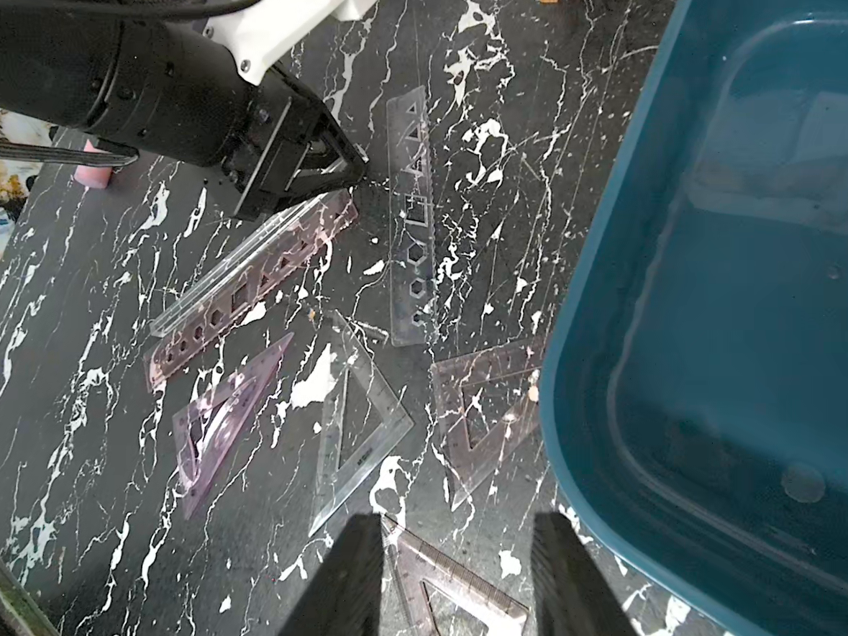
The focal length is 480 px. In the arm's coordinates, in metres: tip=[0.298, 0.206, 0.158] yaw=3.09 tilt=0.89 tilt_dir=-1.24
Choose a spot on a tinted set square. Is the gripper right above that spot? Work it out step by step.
Tinted set square: pixel (461, 609)
Going straight down, the gripper lands at: (558, 499)
Gap right in the picture ≈ -0.067 m
Gap up in the picture ≈ -0.053 m
Picture right, in the arm's axes = (cos(yaw), sin(yaw)) = (cos(3.09), sin(3.09)) = (-0.999, 0.052)
Picture up, in the arm's axes = (-sin(yaw), cos(yaw)) = (-0.052, -0.999)
Move = gap right × picture right + gap up × picture up = -0.067 × (-0.999, 0.052) + (-0.053) × (-0.052, -0.999) = (0.070, 0.049) m
New position = tip + move = (0.298, 0.206) + (0.070, 0.049) = (0.368, 0.255) m
Length of the move = √(0.070² + 0.049²) = 0.085 m
Lined up (within 0.02 m)? 0.085 ≥ 0.02, so no
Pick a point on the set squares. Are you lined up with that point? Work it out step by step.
Set squares: pixel (357, 429)
Going straight down, the gripper lands at: (558, 499)
Gap right in the picture ≈ -0.133 m
Gap up in the picture ≈ 0.024 m
Picture right, in the arm's axes = (cos(yaw), sin(yaw)) = (cos(3.09), sin(3.09)) = (-0.999, 0.052)
Picture up, in the arm's axes = (-sin(yaw), cos(yaw)) = (-0.052, -0.999)
Move = gap right × picture right + gap up × picture up = -0.133 × (-0.999, 0.052) + 0.024 × (-0.052, -0.999) = (0.132, -0.031) m
New position = tip + move = (0.298, 0.206) + (0.132, -0.031) = (0.430, 0.175) m
Length of the move = √(0.132² + (-0.031)²) = 0.136 m
Lined up (within 0.02 m)? 0.136 ≥ 0.02, so no
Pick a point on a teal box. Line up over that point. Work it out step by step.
Teal box: pixel (579, 303)
Going straight down, the gripper lands at: (558, 499)
Gap right in the picture ≈ 0.012 m
Gap up in the picture ≈ 0.063 m
Picture right, in the arm's axes = (cos(yaw), sin(yaw)) = (cos(3.09), sin(3.09)) = (-0.999, 0.052)
Picture up, in the arm's axes = (-sin(yaw), cos(yaw)) = (-0.052, -0.999)
Move = gap right × picture right + gap up × picture up = 0.012 × (-0.999, 0.052) + 0.063 × (-0.052, -0.999) = (-0.015, -0.062) m
New position = tip + move = (0.298, 0.206) + (-0.015, -0.062) = (0.283, 0.144) m
Length of the move = √((-0.015)² + (-0.062)²) = 0.064 m
Lined up already (within 0.02 m)? 0.064 ≥ 0.02, so no
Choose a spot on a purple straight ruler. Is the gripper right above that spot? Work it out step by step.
Purple straight ruler: pixel (250, 272)
Going straight down, the gripper lands at: (558, 499)
Gap right in the picture ≈ -0.235 m
Gap up in the picture ≈ 0.126 m
Picture right, in the arm's axes = (cos(yaw), sin(yaw)) = (cos(3.09), sin(3.09)) = (-0.999, 0.052)
Picture up, in the arm's axes = (-sin(yaw), cos(yaw)) = (-0.052, -0.999)
Move = gap right × picture right + gap up × picture up = -0.235 × (-0.999, 0.052) + 0.126 × (-0.052, -0.999) = (0.228, -0.138) m
New position = tip + move = (0.298, 0.206) + (0.228, -0.138) = (0.526, 0.068) m
Length of the move = √(0.228² + (-0.138)²) = 0.267 m
Lined up (within 0.02 m)? 0.267 ≥ 0.02, so no
